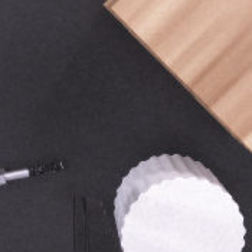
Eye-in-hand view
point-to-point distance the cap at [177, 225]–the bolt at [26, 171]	1.9 inches
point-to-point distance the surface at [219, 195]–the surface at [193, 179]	0.3 inches
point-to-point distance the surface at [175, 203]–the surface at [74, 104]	1.7 inches
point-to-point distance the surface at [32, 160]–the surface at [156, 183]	1.7 inches
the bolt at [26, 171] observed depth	7.7 inches
